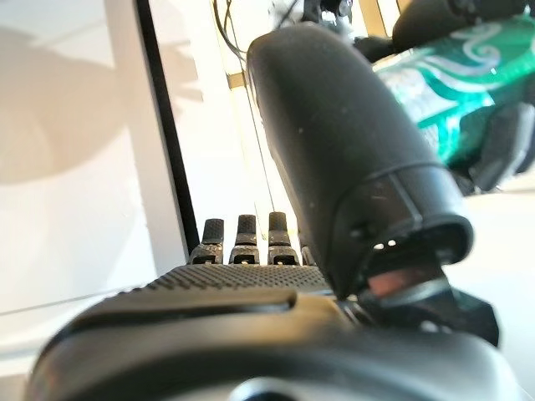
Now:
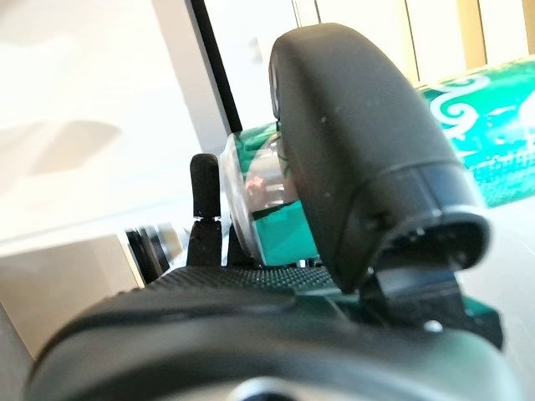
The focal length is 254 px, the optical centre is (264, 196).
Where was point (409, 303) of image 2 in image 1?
on the gripper
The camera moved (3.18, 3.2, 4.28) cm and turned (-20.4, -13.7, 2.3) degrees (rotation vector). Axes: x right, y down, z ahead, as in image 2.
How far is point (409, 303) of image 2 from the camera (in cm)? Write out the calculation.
Match in image 1: it moves with the camera, so can't triangulate
Depth by eye ~ 5.2 cm
